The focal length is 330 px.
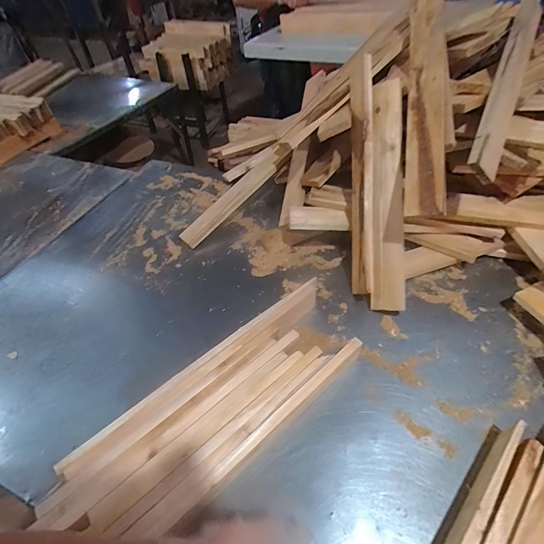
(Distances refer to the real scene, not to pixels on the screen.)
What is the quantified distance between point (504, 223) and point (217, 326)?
700 mm

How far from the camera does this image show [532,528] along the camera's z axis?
45.2 cm

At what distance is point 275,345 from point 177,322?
0.900 feet

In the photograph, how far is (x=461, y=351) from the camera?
0.664 meters

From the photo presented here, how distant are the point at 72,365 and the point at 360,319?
0.642 meters

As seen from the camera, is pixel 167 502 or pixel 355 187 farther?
pixel 355 187

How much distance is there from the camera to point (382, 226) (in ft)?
2.338

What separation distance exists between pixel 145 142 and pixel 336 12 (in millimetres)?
1351

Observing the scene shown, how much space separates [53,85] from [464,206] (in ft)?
8.456

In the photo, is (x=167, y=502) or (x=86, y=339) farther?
(x=86, y=339)

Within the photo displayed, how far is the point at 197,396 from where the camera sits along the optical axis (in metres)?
0.576

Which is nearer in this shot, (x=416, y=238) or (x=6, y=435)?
(x=6, y=435)

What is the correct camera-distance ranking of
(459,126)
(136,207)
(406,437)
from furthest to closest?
1. (136,207)
2. (459,126)
3. (406,437)

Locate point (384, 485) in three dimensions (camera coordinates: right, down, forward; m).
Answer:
(0.178, 0.340, 0.523)

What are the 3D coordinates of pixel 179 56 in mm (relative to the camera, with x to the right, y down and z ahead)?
(-569, -1326, 2027)

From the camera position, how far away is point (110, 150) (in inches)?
80.17

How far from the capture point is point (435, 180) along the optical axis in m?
0.593

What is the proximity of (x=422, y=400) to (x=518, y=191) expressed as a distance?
0.524m

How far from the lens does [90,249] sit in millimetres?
995

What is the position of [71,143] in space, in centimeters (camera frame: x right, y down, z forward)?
(-106.5, -68.4, 174.9)

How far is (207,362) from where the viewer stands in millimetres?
616

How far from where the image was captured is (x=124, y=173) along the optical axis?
1277mm

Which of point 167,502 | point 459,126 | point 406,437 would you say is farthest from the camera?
point 459,126
